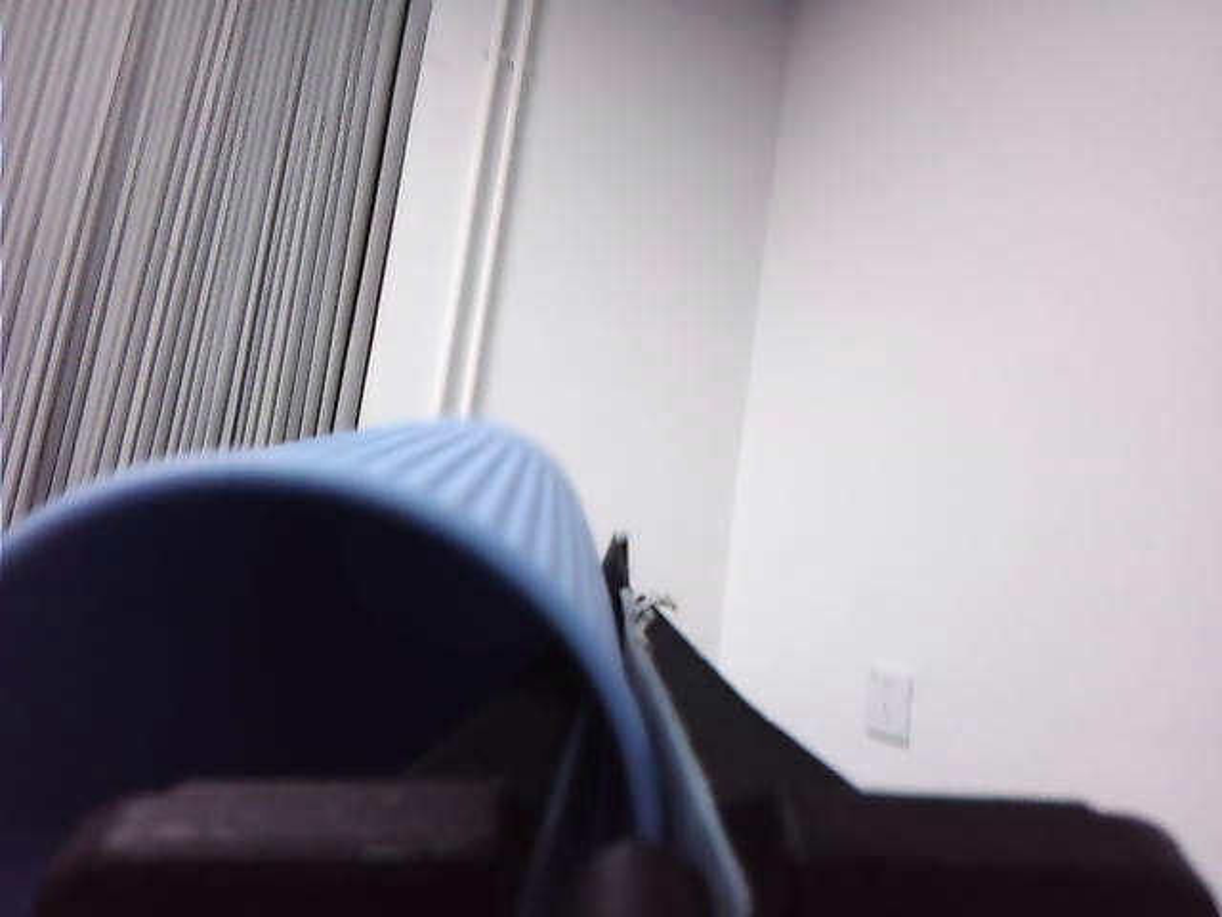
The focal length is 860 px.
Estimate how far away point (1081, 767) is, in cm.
101.6
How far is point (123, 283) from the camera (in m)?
1.534
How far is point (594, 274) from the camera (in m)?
1.634
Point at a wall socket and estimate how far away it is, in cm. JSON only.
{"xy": [888, 705], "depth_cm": 127.9}
